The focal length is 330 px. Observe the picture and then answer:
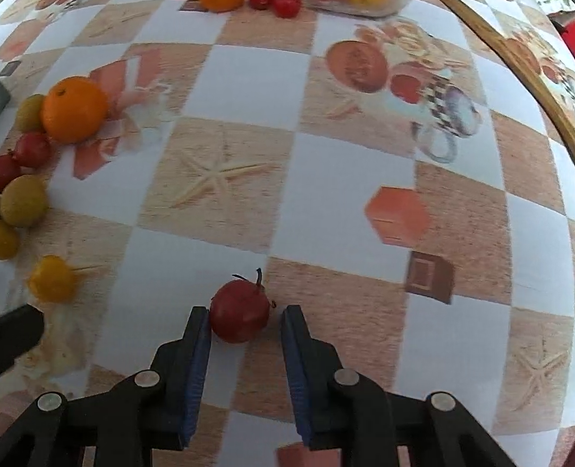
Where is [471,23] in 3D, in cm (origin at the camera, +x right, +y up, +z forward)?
(17.6, 18.8, 21.8)

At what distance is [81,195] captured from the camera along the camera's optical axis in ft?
0.469

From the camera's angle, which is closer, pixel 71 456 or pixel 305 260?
pixel 71 456

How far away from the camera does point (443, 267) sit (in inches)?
5.59

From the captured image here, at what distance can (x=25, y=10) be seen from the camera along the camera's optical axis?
21.6cm

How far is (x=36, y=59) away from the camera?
18.3cm

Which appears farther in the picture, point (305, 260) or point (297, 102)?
point (297, 102)

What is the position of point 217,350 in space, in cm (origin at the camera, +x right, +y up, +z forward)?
(-2.7, -4.7, 12.3)

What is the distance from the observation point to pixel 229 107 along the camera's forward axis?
0.166 meters

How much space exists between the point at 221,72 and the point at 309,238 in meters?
0.114

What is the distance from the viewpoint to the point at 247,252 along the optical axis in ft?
0.453

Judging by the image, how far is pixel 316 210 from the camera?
0.482ft

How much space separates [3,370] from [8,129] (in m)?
0.175

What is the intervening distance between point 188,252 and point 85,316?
0.057 m

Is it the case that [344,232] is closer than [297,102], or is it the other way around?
[344,232]

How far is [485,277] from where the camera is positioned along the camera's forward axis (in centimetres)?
14.2

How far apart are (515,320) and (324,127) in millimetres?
143
